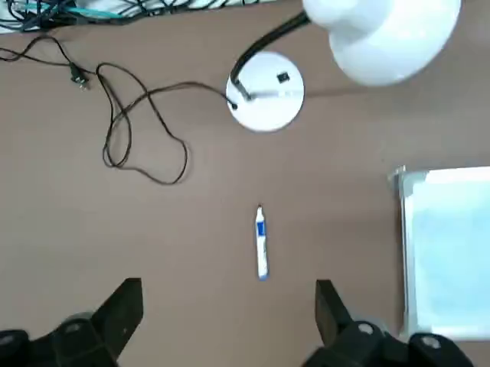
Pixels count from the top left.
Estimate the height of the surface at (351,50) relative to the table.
It's 25.6 cm up.
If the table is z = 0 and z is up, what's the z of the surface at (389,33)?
Its height is 27.9 cm.
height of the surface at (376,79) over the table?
Its height is 23.5 cm.
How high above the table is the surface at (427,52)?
Its height is 26.4 cm.
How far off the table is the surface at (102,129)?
It's 0.0 cm up.
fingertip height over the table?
I'd estimate 39.3 cm.
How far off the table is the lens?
It's 54.6 cm up.
